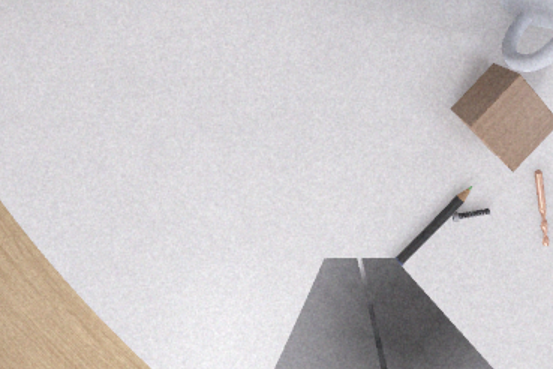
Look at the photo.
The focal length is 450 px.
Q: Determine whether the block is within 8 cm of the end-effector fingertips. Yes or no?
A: No
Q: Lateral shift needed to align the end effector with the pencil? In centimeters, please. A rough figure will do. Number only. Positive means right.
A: 8
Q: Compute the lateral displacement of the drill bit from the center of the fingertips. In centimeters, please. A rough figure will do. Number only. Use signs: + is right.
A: 17
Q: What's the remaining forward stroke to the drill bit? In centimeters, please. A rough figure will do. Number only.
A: 21
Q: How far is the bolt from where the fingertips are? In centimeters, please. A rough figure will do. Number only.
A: 26
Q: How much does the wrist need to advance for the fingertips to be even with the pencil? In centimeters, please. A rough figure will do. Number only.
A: 21
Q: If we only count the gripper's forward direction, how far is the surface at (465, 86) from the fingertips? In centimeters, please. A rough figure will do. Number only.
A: 22
